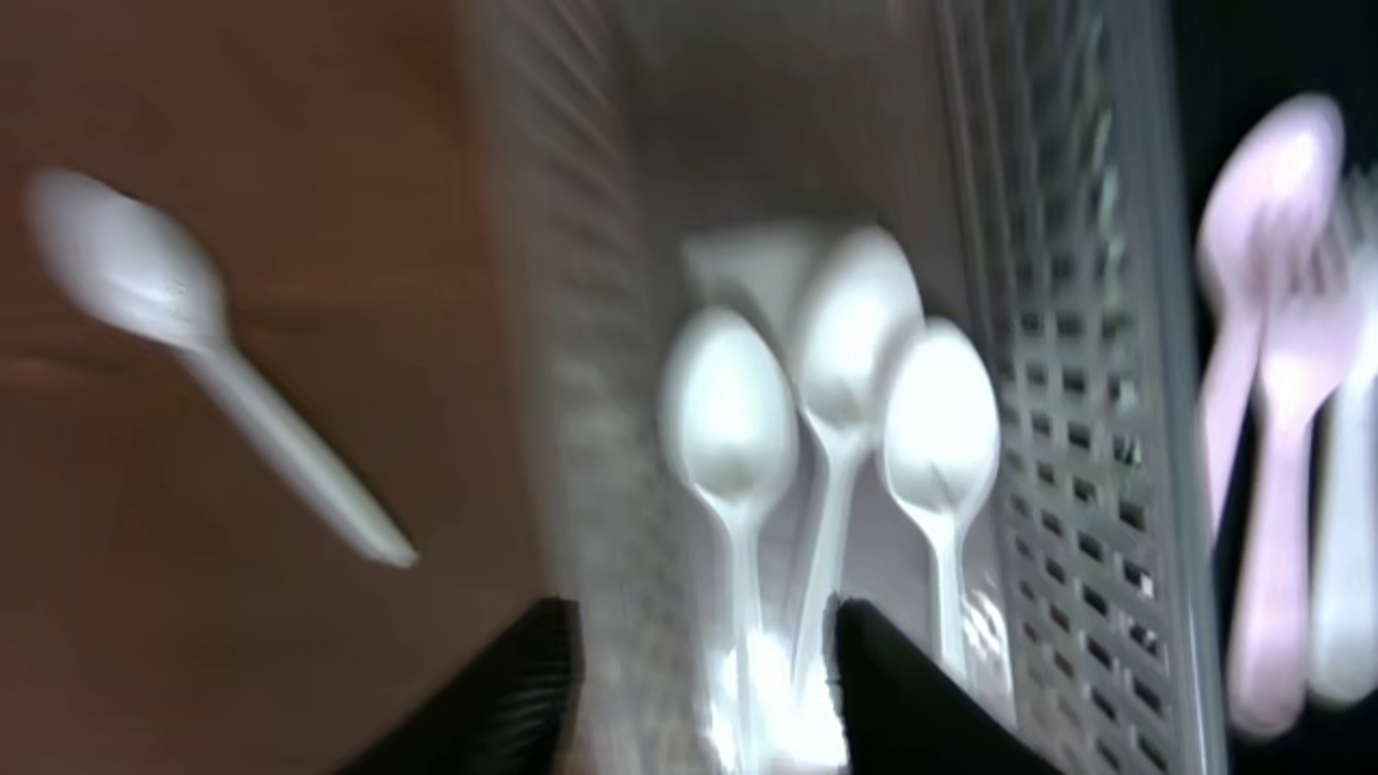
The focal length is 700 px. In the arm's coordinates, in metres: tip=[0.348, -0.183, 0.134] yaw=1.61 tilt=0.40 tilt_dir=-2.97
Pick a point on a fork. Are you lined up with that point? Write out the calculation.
Fork: at (1314, 321)
Spot straight below the gripper: (716, 465)
Error right in the image: about 0.179 m
Error up in the image: about 0.049 m
Image right, in the arm's axes = (cos(yaw), sin(yaw)) = (cos(1.61), sin(1.61)) = (-0.039, 0.999)
Image up, in the arm's axes = (-sin(yaw), cos(yaw)) = (-0.999, -0.039)
Move = error right * image right + error up * image up = 0.179 * (-0.039, 0.999) + 0.049 * (-0.999, -0.039) = (-0.056, 0.177) m
New position = tip + move = (0.348, -0.183) + (-0.056, 0.177) = (0.292, -0.006) m
Distance to move = sqrt((-0.056)^2 + 0.177^2) = 0.186 m
Lined up (within 0.02 m)? 0.186 >= 0.02, so no
